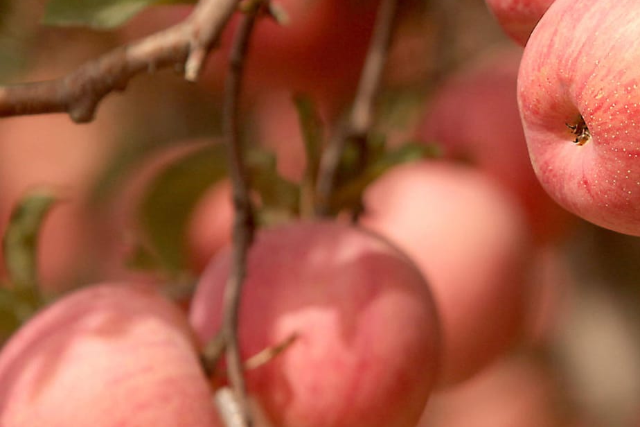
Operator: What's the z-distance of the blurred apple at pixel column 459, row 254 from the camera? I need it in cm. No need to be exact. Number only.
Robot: 60
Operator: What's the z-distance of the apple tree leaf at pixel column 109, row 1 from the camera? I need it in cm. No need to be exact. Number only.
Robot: 53
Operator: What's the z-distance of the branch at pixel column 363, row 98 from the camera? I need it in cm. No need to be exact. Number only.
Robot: 59
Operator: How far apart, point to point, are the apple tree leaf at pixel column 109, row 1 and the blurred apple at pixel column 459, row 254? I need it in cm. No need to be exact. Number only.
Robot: 15
